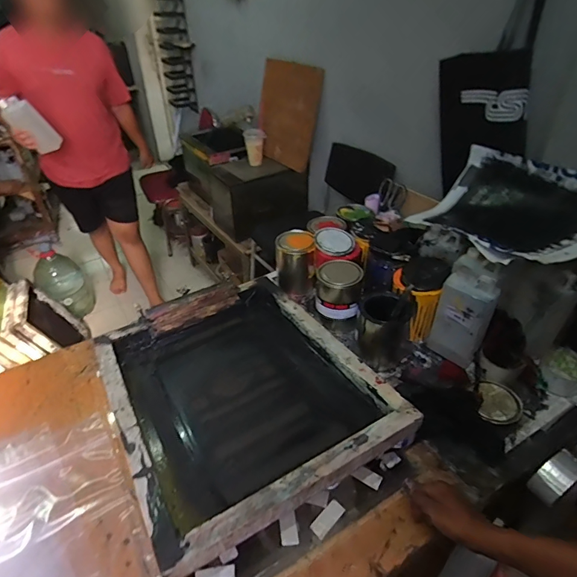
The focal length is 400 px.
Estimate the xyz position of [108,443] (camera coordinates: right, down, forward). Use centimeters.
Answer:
(-34.3, 29.4, 74.9)

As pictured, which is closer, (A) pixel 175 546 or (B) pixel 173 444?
(A) pixel 175 546

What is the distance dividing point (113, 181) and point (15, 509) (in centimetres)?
150.9

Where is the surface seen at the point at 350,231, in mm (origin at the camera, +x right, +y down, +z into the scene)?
(162, -149, 1070)

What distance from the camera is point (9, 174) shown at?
232.6 cm

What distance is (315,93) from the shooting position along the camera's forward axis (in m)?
1.56

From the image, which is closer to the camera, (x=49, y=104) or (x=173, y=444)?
(x=173, y=444)

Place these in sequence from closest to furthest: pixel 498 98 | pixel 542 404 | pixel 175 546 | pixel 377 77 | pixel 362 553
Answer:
pixel 175 546
pixel 362 553
pixel 542 404
pixel 498 98
pixel 377 77

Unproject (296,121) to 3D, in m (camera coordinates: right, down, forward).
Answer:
(0.029, -0.672, 1.626)

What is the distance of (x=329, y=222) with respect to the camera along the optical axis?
109.1cm

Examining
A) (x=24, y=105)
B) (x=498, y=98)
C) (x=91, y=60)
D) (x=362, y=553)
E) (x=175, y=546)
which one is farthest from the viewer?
(x=91, y=60)

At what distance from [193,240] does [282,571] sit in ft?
6.12

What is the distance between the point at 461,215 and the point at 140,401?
33.34 inches

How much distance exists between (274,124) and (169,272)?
1218mm

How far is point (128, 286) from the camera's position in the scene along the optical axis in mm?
2312

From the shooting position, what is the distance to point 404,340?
3.118ft

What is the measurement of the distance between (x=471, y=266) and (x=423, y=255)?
0.374 ft

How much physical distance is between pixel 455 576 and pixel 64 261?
77.95 inches

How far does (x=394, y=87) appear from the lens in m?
1.10

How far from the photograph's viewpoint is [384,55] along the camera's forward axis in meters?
1.04

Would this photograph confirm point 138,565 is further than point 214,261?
No

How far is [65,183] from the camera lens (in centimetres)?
173.5

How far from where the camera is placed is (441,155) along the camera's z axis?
120.9 cm
